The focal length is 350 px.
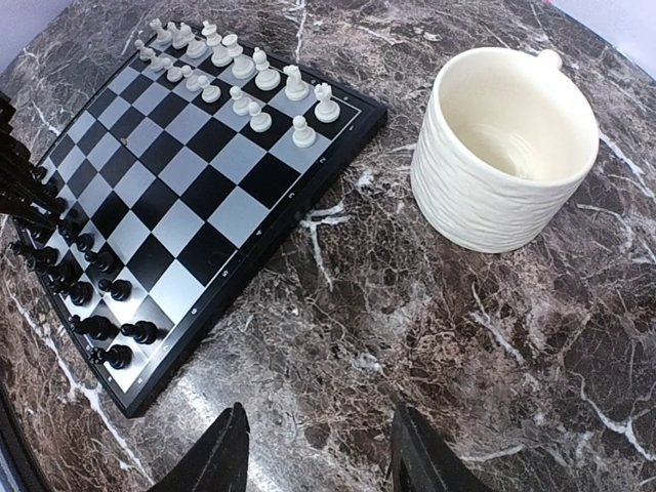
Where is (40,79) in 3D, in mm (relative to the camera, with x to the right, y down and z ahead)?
(-425, -255, 377)

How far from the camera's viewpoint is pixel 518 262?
0.669 feet

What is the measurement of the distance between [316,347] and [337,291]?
1.47 inches

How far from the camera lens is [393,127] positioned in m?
0.246

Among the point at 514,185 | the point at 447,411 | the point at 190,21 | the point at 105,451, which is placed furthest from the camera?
the point at 190,21

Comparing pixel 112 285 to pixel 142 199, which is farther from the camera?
pixel 142 199

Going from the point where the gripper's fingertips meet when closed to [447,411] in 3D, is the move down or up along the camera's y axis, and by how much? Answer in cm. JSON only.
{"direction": "down", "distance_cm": 4.7}

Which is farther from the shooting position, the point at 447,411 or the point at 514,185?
the point at 447,411

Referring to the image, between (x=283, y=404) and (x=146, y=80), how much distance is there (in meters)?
0.309

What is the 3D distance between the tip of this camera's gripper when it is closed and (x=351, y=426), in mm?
114

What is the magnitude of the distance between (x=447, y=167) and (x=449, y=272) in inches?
3.03

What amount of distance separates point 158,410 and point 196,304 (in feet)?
0.279

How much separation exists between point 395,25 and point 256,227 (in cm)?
23.3

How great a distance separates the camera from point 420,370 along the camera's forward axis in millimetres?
195

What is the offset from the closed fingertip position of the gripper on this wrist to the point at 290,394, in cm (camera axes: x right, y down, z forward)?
(-1.8, 3.8, 10.9)

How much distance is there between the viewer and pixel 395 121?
0.248 metres

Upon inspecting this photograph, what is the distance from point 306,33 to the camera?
0.293m

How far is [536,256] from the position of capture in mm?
203

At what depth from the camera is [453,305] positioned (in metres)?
0.203

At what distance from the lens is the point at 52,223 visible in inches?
8.97

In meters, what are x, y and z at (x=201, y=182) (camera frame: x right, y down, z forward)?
(-0.083, -0.045, 0.238)

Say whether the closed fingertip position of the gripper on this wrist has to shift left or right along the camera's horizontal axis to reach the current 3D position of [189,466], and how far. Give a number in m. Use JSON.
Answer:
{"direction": "left", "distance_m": 0.028}

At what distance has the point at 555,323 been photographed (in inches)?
7.41

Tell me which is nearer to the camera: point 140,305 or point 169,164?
point 140,305

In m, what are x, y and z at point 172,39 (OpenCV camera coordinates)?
(-0.151, -0.214, 0.299)

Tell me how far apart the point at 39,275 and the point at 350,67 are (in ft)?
1.071

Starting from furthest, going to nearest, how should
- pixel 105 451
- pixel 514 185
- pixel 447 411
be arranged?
pixel 105 451 → pixel 447 411 → pixel 514 185
